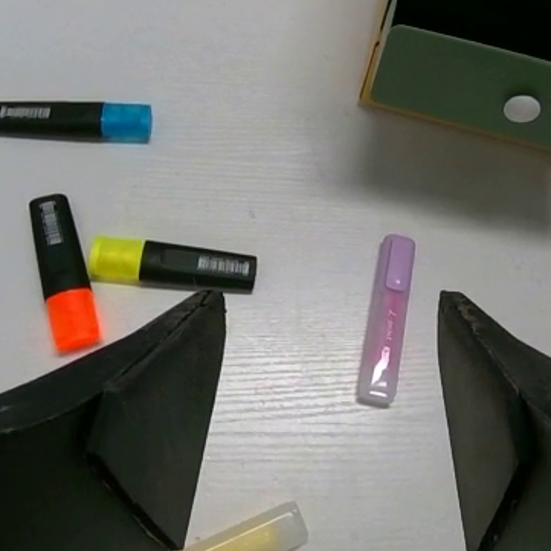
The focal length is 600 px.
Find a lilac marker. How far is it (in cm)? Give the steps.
Position in the image: (397, 252)
Endpoints: (374, 404), (398, 235)
Apparent span = √((398 − 374)² + (404 − 235)²) = 171 px
Physical span ≈ 11.7 cm
Depth = focal length × physical span / apparent span = 600 × 11.7 / 171 = 41.1 cm
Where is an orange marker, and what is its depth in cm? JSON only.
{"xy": [64, 280], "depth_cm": 36.4}
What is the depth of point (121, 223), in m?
0.405
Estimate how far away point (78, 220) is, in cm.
39.9
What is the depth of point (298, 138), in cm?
46.3
